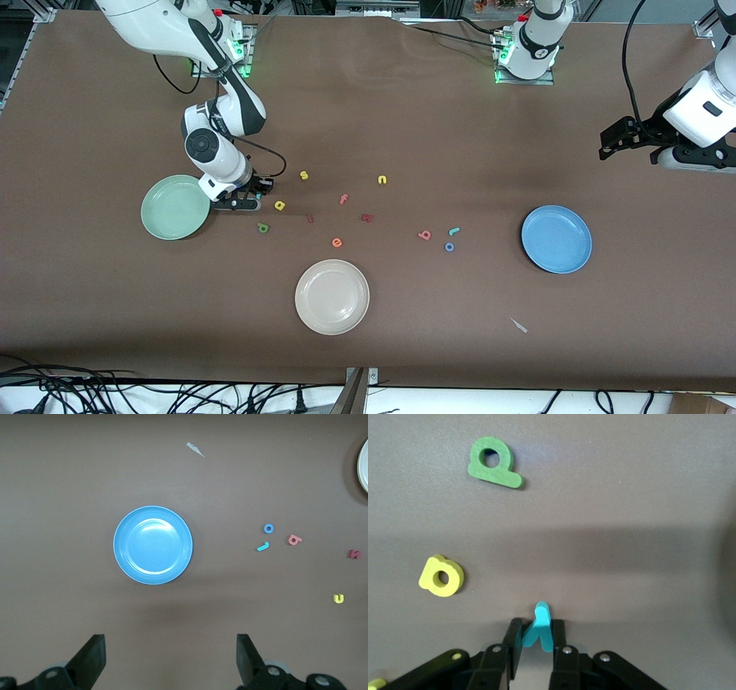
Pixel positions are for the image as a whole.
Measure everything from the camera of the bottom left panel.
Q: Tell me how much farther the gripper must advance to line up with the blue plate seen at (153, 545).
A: 0.419 meters.
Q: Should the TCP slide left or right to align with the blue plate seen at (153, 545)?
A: Left.
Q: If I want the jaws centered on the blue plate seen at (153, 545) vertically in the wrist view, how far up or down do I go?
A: Up 0.049 meters.
